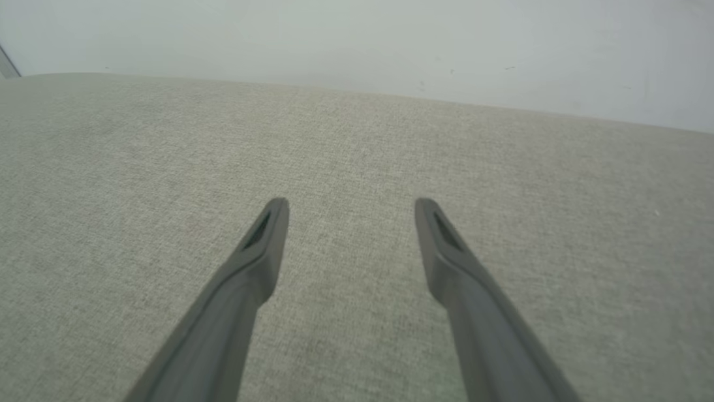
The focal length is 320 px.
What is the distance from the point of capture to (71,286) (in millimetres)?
150

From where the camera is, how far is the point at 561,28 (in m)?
0.36

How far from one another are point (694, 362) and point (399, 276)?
0.12 m

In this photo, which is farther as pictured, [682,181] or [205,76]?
[205,76]

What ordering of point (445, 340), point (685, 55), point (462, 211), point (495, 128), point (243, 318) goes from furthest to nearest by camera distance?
point (685, 55) > point (495, 128) > point (462, 211) > point (445, 340) > point (243, 318)

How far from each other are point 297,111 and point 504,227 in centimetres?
19.5

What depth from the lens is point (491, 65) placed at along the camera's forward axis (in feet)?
1.35

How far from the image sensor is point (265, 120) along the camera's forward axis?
0.875ft

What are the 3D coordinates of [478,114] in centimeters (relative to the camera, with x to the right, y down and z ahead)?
(10.9, -7.8, 28.4)

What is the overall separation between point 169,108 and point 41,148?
0.348 feet

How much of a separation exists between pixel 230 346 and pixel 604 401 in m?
0.13

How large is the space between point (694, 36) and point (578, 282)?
391 millimetres

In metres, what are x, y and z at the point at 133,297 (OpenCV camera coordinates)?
(-0.105, 0.046, 0.146)

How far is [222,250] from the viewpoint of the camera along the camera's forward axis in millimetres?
163

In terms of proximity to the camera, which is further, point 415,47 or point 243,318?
point 415,47

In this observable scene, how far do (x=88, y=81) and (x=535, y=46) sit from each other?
564 mm

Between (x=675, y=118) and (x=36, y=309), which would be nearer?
(x=36, y=309)

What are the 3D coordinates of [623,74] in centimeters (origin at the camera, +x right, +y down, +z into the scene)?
(32.2, -15.3, 37.3)

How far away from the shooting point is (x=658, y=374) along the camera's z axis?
117 millimetres

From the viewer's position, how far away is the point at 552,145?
233 millimetres

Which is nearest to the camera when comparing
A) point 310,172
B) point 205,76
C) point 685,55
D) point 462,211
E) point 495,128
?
point 462,211

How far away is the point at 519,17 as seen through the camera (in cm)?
36.6

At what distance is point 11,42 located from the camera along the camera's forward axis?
64.7 cm
